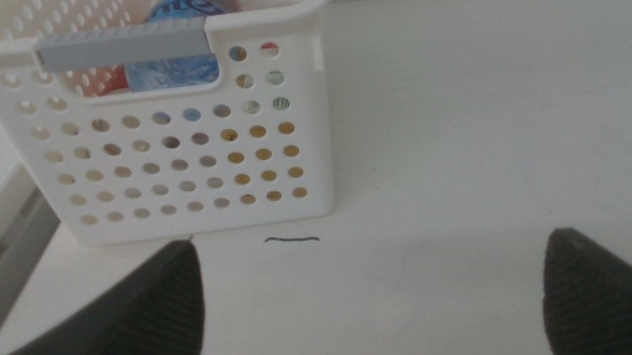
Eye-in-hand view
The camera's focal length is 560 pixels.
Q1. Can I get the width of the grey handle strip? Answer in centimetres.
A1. ~1.6 centimeters

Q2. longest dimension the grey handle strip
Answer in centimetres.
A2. ~7.6 centimeters

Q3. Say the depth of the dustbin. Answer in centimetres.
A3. ~30.1 centimeters

